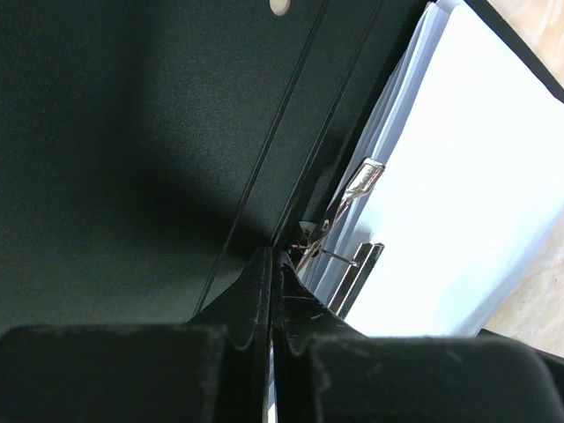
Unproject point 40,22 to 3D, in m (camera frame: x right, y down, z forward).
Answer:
(-0.053, -0.042, 0.082)

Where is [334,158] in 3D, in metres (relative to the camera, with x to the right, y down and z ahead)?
(0.020, -0.020, 0.147)

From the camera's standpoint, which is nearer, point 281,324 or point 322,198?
point 281,324

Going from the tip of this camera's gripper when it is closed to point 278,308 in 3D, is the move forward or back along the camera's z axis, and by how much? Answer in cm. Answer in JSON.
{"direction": "back", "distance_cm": 5.9}

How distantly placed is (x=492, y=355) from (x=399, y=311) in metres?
0.20

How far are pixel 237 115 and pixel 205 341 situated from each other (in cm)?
9.3

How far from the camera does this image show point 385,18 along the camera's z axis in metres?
0.13

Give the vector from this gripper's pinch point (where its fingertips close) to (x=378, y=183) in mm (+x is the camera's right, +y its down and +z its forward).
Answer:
(45, -31, 9)

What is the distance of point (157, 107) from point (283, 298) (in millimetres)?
61

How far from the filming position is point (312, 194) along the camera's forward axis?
149 mm

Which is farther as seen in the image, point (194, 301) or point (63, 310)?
point (194, 301)

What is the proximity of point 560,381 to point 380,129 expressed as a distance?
0.25m

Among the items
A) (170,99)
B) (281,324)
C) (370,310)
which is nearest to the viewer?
(281,324)

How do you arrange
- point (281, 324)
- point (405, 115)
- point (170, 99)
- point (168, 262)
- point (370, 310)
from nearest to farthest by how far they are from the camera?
1. point (281, 324)
2. point (170, 99)
3. point (168, 262)
4. point (405, 115)
5. point (370, 310)

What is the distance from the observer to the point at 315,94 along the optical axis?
5.05 inches

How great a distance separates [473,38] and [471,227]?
108mm

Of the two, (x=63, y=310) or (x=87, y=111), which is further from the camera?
(x=63, y=310)

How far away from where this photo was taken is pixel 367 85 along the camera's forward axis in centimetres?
13.8

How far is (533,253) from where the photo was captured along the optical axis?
0.28 metres

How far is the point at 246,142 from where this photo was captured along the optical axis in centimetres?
12.3

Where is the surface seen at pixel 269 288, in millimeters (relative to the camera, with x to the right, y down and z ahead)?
(-4, 21, 106)

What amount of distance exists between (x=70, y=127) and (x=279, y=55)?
62 mm

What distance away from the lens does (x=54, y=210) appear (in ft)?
0.33

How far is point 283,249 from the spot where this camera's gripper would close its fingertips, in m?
0.008

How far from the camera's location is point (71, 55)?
87 millimetres

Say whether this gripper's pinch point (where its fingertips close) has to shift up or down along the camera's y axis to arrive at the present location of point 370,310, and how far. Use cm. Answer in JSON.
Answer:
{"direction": "down", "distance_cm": 3.3}

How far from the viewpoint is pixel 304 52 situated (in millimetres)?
118
